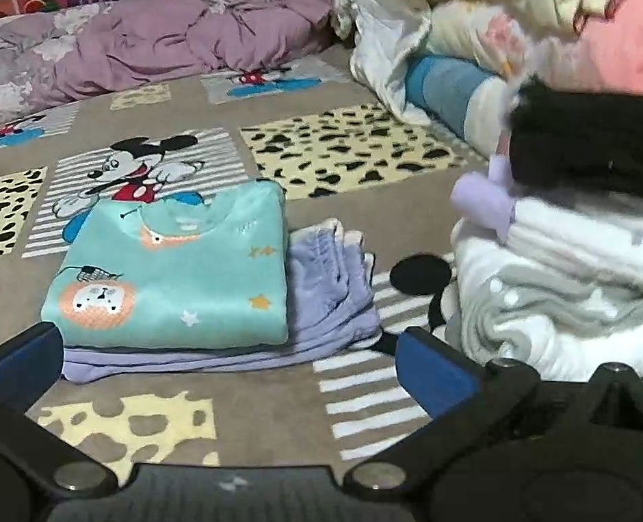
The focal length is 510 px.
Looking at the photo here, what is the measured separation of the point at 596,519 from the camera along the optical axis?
0.050 metres

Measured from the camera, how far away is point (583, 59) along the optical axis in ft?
1.446

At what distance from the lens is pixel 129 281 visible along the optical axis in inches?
14.98

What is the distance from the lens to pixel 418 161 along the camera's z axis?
0.668m

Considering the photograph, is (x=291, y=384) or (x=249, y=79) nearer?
(x=291, y=384)

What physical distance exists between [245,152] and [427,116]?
298mm

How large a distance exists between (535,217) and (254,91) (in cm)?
82.6

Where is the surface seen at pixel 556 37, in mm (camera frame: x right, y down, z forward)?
(267, -231, 477)

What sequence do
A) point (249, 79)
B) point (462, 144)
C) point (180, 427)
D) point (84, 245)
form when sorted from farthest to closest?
point (249, 79) → point (462, 144) → point (84, 245) → point (180, 427)

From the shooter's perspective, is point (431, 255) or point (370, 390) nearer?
point (370, 390)

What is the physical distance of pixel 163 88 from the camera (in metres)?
1.110

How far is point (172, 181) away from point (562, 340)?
22.02 inches

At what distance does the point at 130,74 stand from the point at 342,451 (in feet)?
3.635

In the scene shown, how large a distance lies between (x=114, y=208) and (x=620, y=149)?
1.447 feet

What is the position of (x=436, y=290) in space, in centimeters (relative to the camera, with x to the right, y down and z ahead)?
(10.5, 2.8, 45.5)

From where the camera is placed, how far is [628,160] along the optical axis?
0.808ft

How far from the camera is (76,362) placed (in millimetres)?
378

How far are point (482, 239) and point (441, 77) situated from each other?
467 mm

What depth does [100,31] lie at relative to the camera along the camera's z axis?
3.866ft

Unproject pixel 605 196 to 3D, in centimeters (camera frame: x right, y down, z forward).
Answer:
(16.9, -3.3, 26.6)

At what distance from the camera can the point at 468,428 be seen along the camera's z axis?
0.073m

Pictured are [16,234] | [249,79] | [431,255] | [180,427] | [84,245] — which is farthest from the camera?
[249,79]

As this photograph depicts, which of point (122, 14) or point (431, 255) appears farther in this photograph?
point (122, 14)
